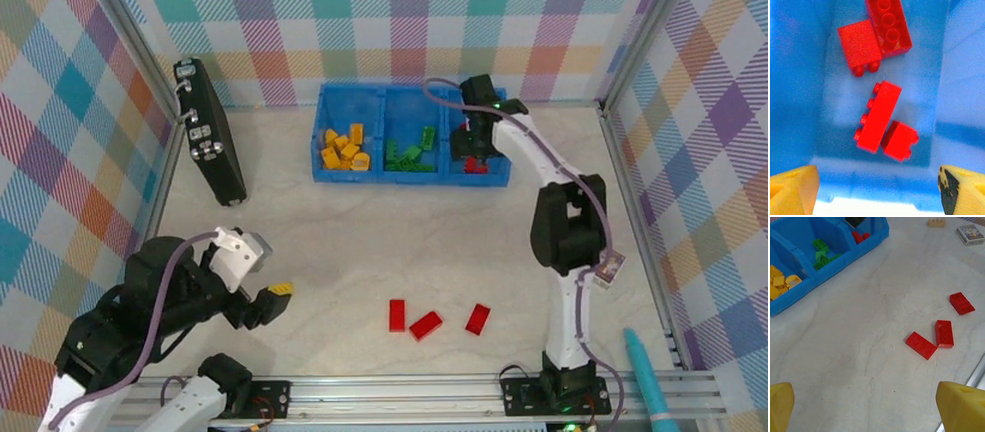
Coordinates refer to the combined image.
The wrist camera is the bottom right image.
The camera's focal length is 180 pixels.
**Verify: width of the small printed card seen at (970, 233) > 0.04 metres?**
Yes

**How far does the small printed card seen at (970, 233) lie from the point of view of this shot? Measure in metres.**
0.588 metres

